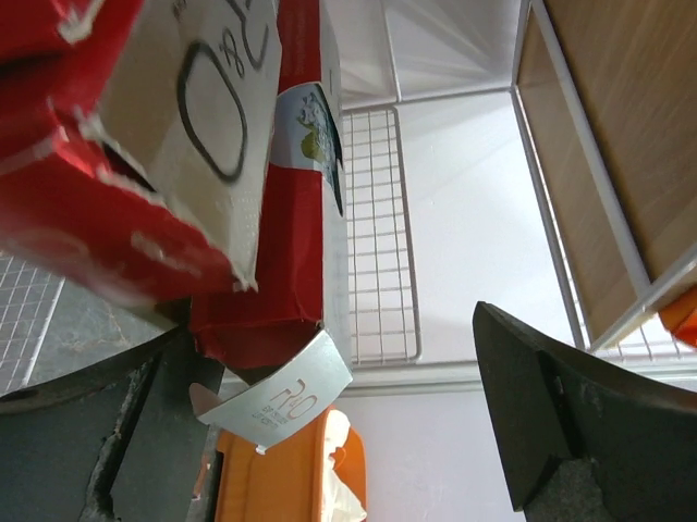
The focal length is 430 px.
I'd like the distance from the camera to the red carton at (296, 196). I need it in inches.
4.6 inches

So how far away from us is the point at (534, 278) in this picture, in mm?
567 millimetres

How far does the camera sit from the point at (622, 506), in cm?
7.1 centimetres

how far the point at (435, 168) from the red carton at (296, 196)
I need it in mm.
278 millimetres

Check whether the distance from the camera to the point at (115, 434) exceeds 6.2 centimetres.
Yes

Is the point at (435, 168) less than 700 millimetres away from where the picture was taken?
Yes

